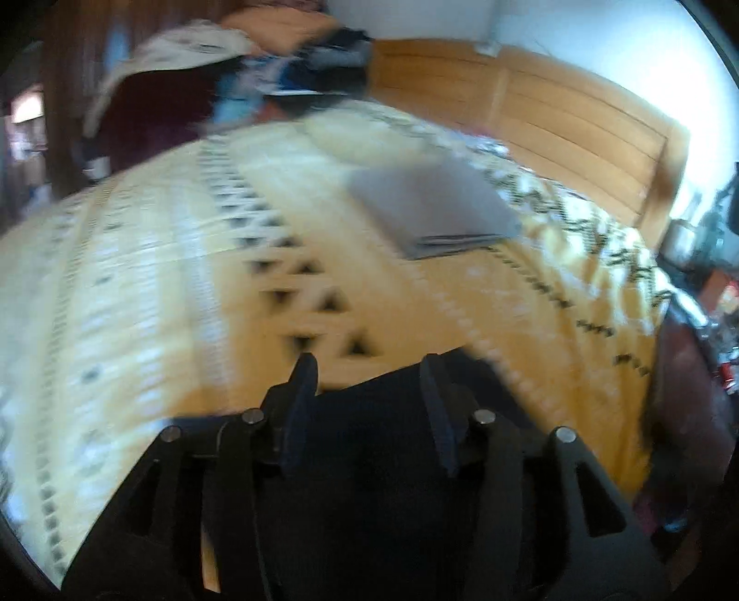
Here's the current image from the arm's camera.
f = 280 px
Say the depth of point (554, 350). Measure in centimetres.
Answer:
31.3 centimetres
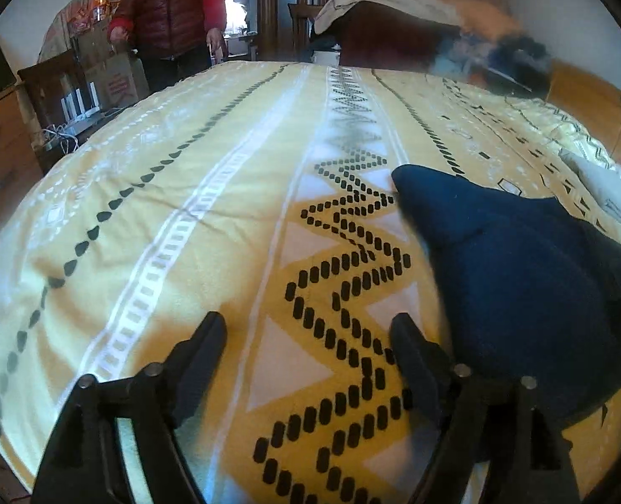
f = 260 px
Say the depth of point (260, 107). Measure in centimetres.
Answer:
34.9 centimetres
